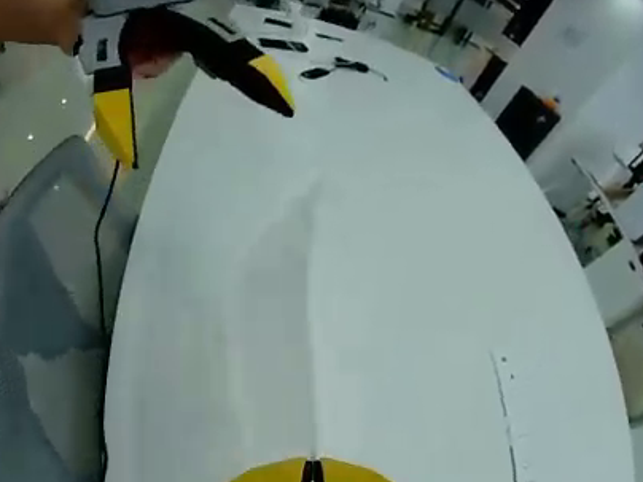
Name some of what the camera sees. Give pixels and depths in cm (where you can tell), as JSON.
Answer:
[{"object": "white table", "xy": [435, 255], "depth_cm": 59.1}, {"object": "grey mesh chair", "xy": [21, 366]}]

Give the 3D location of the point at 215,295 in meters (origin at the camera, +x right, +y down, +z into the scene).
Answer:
(-0.132, 0.065, 0.400)

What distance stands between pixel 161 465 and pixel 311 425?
175 mm

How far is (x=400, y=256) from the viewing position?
554mm

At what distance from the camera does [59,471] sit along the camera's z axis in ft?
0.60

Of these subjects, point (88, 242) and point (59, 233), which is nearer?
point (59, 233)

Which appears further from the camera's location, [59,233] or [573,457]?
[573,457]

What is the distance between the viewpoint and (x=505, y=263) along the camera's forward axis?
67.0cm

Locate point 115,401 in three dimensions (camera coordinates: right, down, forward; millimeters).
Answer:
(-222, 163, 279)

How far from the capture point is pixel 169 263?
0.40m

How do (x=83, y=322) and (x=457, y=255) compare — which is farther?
(x=457, y=255)

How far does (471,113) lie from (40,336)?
4.934ft

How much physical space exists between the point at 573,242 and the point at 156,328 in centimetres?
297.9

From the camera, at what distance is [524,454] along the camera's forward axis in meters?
0.40

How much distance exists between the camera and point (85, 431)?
0.783ft

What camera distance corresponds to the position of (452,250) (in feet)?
2.03

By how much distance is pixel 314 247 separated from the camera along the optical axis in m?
0.50

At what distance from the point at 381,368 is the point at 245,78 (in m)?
0.37
